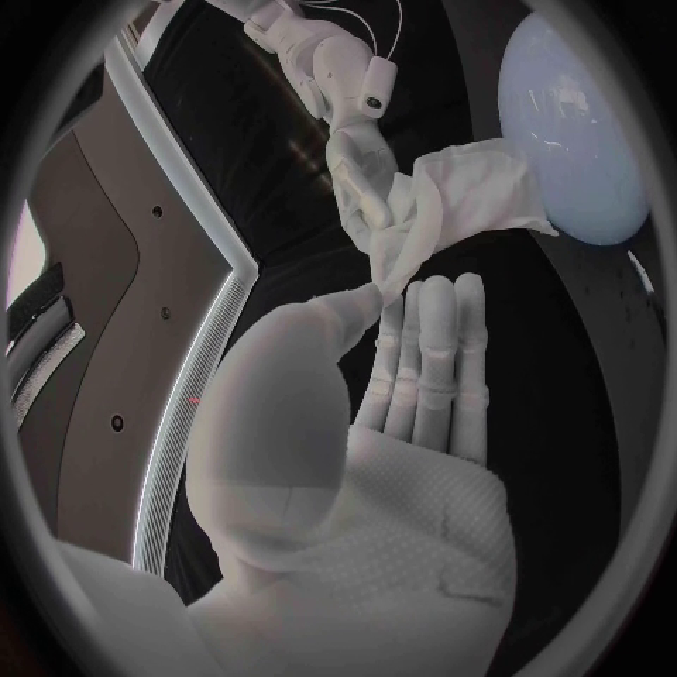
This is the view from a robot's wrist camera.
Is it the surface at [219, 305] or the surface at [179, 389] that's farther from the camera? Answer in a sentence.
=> Of the surface at [219, 305] and the surface at [179, 389], the one with the larger depth is the surface at [219, 305].
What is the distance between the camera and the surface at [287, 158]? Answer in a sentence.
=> The surface at [287, 158] lies at roughly 96.8 cm from the camera.
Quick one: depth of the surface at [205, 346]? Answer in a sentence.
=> Looking through the camera, the surface at [205, 346] is about 110.3 cm away.
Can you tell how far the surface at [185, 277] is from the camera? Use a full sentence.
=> The distance from the camera to the surface at [185, 277] comes out to 98.6 cm.
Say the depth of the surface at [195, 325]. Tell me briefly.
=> The camera depth at the surface at [195, 325] is 104.9 cm.
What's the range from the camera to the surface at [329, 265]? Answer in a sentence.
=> From where the picture was taken, the surface at [329, 265] is about 109.1 cm away.
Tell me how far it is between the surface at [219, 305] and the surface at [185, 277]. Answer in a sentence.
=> The surface at [185, 277] lies at a distance from the surface at [219, 305] of about 29.6 cm.
